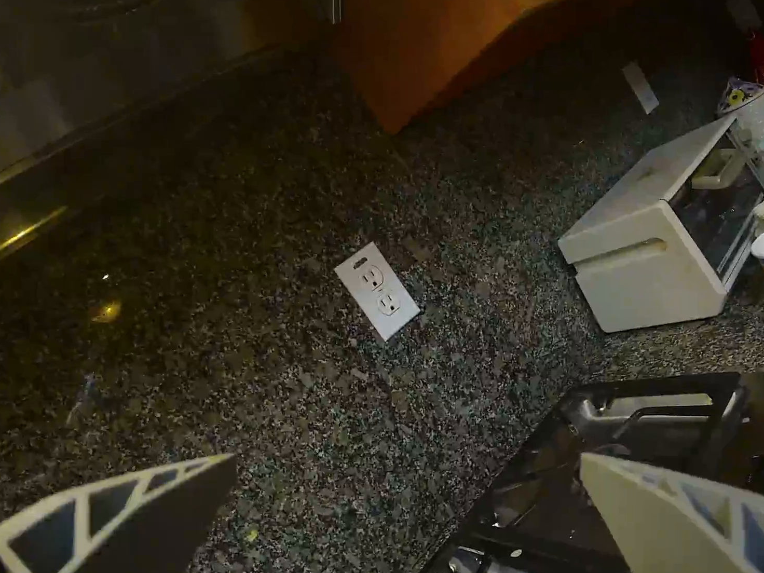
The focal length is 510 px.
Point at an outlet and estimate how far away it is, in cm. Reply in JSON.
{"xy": [367, 275], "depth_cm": 64.7}
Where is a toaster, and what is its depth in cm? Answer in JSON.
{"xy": [658, 253], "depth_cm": 68.5}
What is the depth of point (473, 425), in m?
0.70
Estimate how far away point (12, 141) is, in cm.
41.1
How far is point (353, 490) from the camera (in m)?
0.60
